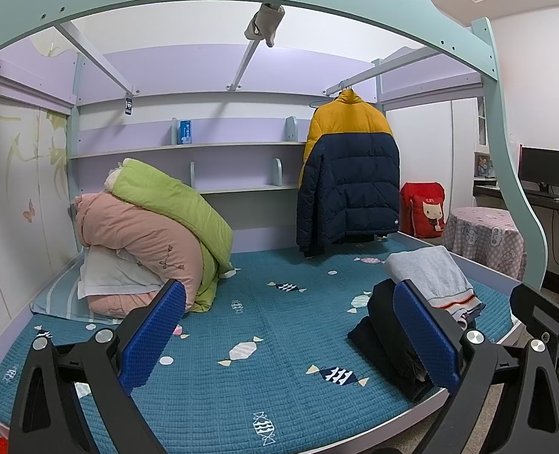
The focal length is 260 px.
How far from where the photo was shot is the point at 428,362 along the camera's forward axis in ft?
0.253

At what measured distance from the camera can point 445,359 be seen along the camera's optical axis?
6.7cm

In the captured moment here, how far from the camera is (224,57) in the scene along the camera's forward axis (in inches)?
46.33

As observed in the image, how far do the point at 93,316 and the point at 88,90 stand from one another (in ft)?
3.798

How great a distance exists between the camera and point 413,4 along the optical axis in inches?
19.01

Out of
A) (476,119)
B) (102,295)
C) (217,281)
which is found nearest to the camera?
(102,295)

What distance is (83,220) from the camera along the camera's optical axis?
2.509ft

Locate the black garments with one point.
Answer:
(388, 342)

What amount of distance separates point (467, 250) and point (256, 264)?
108.1cm

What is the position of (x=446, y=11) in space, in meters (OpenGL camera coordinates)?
(1.600, 2.038, -1.449)

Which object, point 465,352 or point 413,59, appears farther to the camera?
point 413,59

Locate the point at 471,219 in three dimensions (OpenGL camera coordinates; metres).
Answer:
(0.951, 0.021, -1.043)

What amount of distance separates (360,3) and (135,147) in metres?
1.227

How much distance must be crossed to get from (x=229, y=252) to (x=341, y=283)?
512 mm

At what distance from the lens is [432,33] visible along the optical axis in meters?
0.526

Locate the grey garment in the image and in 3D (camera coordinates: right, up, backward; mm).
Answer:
(430,274), at (385, -128, -582)

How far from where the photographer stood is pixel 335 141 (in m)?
1.155

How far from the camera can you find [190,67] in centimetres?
114.2

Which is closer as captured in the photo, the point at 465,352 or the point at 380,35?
the point at 465,352
